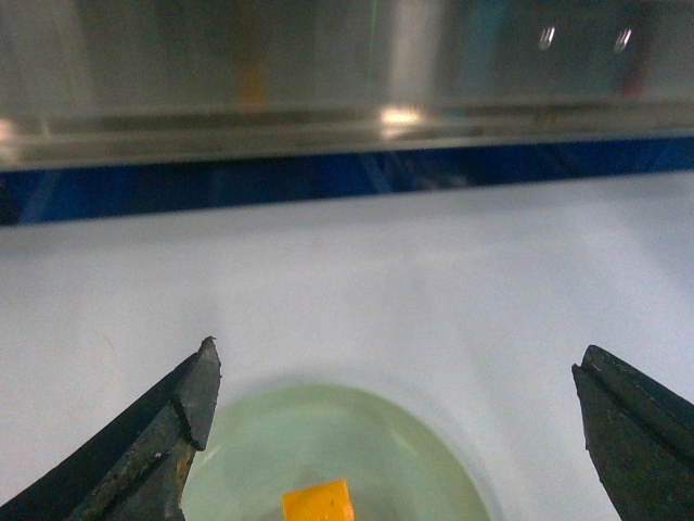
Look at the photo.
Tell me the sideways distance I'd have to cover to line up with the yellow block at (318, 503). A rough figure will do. left: 1 inch
